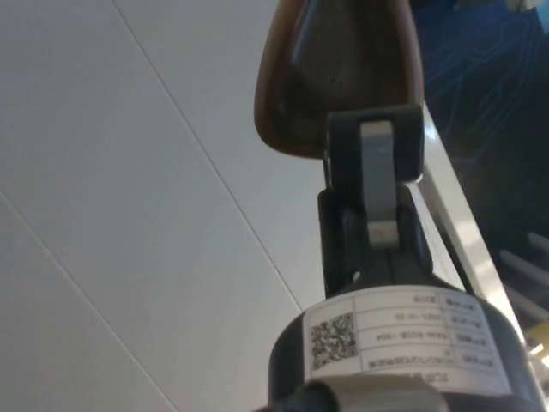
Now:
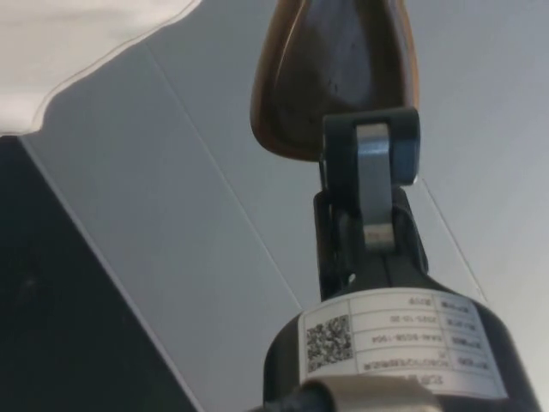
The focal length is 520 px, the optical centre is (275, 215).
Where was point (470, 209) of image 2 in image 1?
[266, 206]
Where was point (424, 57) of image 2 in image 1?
[212, 66]
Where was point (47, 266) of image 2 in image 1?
out of view
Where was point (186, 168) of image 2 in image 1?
out of view
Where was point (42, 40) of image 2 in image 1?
out of view
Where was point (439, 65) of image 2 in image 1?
[226, 73]
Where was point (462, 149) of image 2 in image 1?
[255, 152]
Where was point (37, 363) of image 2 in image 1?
out of view
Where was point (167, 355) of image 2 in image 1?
out of view
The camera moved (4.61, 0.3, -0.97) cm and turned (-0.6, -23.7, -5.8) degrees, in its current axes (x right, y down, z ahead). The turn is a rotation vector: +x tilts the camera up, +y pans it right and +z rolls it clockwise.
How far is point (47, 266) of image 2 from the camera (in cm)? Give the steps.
Same point in image 1: out of view, so can't triangulate
Depth by eye ≈ 132.8 cm
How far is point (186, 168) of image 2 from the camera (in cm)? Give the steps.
Same point in image 1: out of view, so can't triangulate
Depth by eye ≈ 118.1 cm
